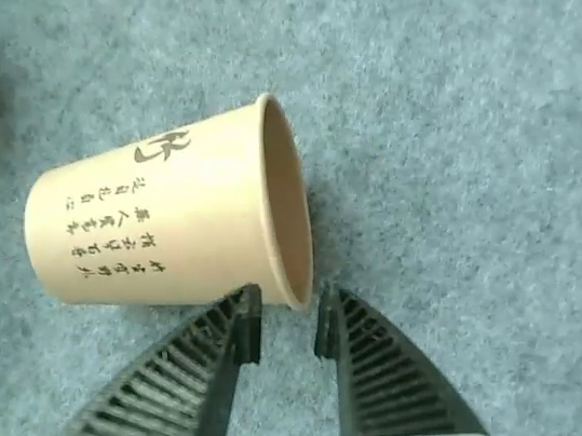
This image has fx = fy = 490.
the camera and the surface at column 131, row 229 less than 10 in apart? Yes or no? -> yes
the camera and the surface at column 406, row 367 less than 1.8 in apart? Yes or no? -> no
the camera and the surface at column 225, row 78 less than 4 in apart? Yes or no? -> no
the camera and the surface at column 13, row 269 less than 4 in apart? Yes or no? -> no
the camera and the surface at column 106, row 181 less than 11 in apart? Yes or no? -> yes
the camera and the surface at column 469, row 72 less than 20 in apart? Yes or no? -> yes
